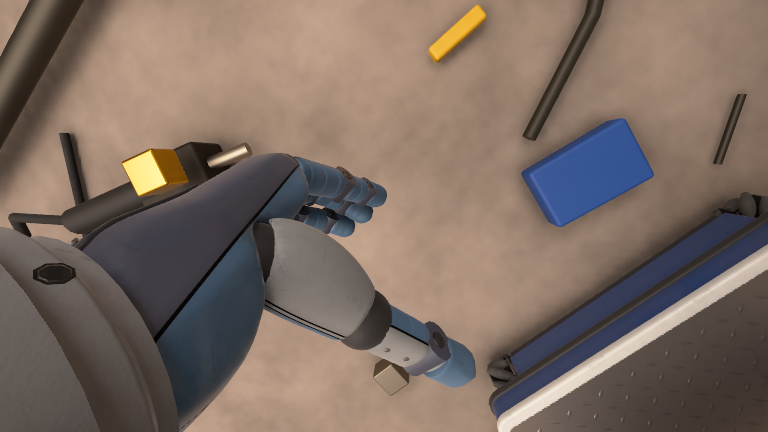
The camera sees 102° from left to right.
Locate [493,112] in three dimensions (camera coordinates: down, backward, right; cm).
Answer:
(-19.5, -58.5, 20.6)

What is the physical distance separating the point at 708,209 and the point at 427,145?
538 millimetres

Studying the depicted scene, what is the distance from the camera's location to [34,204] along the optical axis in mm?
710

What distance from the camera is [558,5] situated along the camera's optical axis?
54.3 cm

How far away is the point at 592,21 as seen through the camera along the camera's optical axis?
521 mm

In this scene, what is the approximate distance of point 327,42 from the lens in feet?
1.932

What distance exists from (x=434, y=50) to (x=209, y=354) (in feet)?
1.961

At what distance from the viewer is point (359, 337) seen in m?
0.090

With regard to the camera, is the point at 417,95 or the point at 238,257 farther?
the point at 417,95

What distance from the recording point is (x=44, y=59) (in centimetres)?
59.1

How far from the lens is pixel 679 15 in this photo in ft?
1.738

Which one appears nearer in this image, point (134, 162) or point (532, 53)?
point (134, 162)

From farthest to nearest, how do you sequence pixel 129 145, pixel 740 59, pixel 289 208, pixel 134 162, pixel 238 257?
pixel 129 145 → pixel 740 59 → pixel 134 162 → pixel 289 208 → pixel 238 257

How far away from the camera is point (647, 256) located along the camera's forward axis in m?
0.607

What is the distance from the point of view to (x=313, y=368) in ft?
2.367

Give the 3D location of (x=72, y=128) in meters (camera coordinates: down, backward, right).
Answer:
(-0.188, -0.667, -0.670)

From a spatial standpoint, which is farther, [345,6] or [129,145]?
[129,145]

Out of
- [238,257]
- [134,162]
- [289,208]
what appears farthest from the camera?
[134,162]

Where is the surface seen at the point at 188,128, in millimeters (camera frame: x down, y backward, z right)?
(-182, -644, -406)

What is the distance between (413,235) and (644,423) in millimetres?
470

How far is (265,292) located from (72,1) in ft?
2.714

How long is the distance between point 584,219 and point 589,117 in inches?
7.54

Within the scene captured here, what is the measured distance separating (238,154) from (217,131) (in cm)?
11.1
